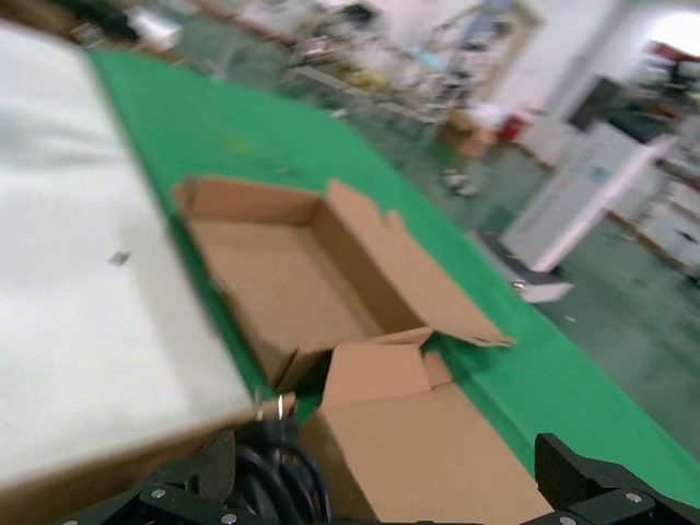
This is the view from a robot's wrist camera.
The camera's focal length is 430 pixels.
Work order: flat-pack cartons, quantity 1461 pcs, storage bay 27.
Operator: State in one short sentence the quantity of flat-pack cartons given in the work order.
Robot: The work order gives a quantity of 1461 pcs.
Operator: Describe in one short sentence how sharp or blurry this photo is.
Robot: The photo is blurry overall, with the background especially smeared.
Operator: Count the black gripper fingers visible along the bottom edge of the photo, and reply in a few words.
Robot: Two gripper fingers
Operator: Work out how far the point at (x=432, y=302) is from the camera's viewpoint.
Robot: ~1.9 feet.
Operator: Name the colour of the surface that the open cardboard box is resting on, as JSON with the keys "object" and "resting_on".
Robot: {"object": "open cardboard box", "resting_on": "green surface"}
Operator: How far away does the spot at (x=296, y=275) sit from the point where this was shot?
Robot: ~1.7 feet.
